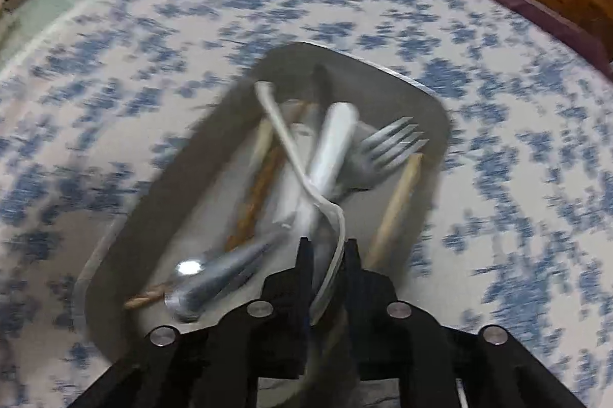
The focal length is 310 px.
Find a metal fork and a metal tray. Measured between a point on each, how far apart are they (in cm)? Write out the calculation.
Metal fork: at (377, 156), depth: about 20.5 cm
Metal tray: at (184, 213), depth: about 16.9 cm
Offset in the image plane: about 12.1 cm
Depth offset = 20.5 - 16.9 = 3.6 cm
Total distance = sqrt(offset in the image plane^2 + depth offset^2) = sqrt(12.1^2 + 3.6^2) = 12.6 cm
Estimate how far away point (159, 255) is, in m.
0.158
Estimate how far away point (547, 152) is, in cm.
24.6
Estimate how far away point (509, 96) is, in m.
0.278
